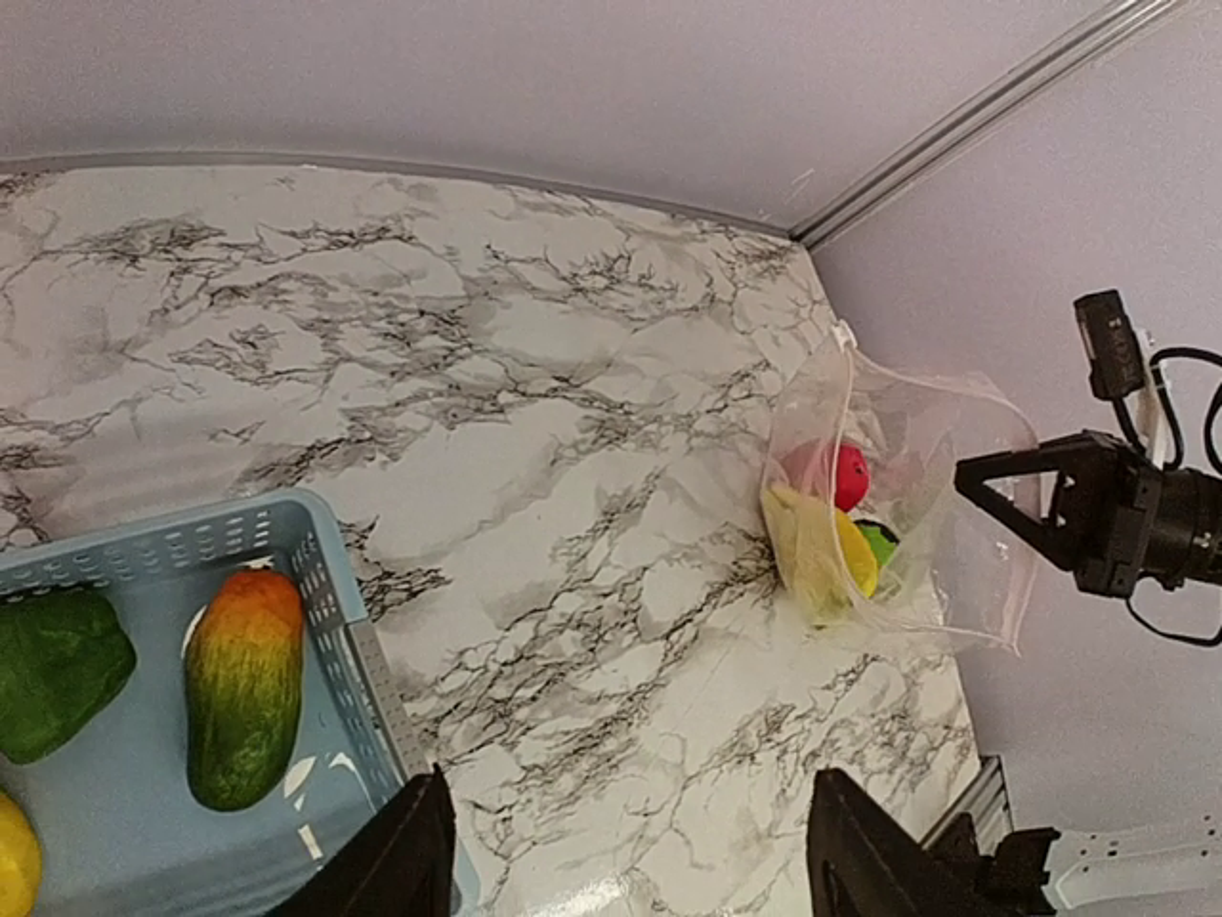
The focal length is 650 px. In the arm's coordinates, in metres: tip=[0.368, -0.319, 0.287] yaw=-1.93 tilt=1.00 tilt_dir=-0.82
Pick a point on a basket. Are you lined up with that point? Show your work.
Basket: pixel (134, 845)
Where the gripper would land, going straight down: (336, 749)
Gap right in the picture: about -0.108 m
Gap up in the picture: about -0.066 m
Picture right, in the arm's axes = (cos(yaw), sin(yaw)) = (cos(-1.93), sin(-1.93)) = (-0.352, -0.936)
Picture up, in the arm's axes = (-sin(yaw), cos(yaw)) = (0.936, -0.352)
Move = gap right * picture right + gap up * picture up = -0.108 * (-0.352, -0.936) + (-0.066) * (0.936, -0.352) = (-0.024, 0.124) m
Goal = tip + move = (0.368, -0.319) + (-0.024, 0.124) = (0.344, -0.195) m
Distance to move = sqrt((-0.024)^2 + 0.124^2) = 0.126 m
Lined up (within 0.02 m)? 0.126 >= 0.02, so no
